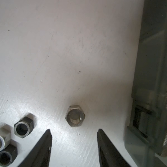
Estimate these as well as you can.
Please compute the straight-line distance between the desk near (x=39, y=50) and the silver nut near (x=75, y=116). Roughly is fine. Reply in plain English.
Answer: The distance is about 10 cm.
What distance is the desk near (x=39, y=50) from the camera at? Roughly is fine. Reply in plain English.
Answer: Estimated at 12 cm.
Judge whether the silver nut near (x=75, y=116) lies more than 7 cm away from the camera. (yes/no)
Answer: Yes
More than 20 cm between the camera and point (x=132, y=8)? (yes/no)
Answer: No
